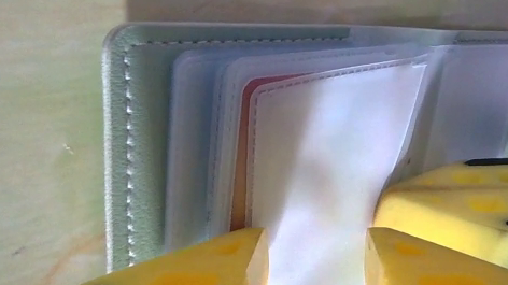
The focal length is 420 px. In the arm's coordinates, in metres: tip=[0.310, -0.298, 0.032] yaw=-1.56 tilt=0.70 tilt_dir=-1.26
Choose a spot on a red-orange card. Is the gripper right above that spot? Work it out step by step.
Red-orange card: pixel (243, 156)
Where the gripper would land: (296, 207)
Gap right in the image ≈ -0.014 m
Gap up in the image ≈ 0.018 m
Image right, in the arm's axes = (cos(yaw), sin(yaw)) = (cos(-1.56), sin(-1.56)) = (0.011, -1.000)
Image up, in the arm's axes = (-sin(yaw), cos(yaw)) = (1.000, 0.011)
Move = gap right × image right + gap up × image up = -0.014 × (0.011, -1.000) + 0.018 × (1.000, 0.011) = (0.018, 0.014) m
New position = tip + move = (0.310, -0.298) + (0.018, 0.014) = (0.328, -0.284) m
Length of the move = √(0.018² + 0.014²) = 0.023 m
Lined up (within 0.02 m)? 0.023 ≥ 0.02, so no
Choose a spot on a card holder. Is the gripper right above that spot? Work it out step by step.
Card holder: pixel (137, 144)
Where the gripper would land: (296, 207)
Gap right in the image ≈ -0.033 m
Gap up in the image ≈ 0.023 m
Image right, in the arm's axes = (cos(yaw), sin(yaw)) = (cos(-1.56), sin(-1.56)) = (0.011, -1.000)
Image up, in the arm's axes = (-sin(yaw), cos(yaw)) = (1.000, 0.011)
Move = gap right × image right + gap up × image up = -0.033 × (0.011, -1.000) + 0.023 × (1.000, 0.011) = (0.023, 0.033) m
New position = tip + move = (0.310, -0.298) + (0.023, 0.033) = (0.333, -0.265) m
Length of the move = √(0.023² + 0.033²) = 0.040 m
Lined up (within 0.02 m)? 0.040 ≥ 0.02, so no
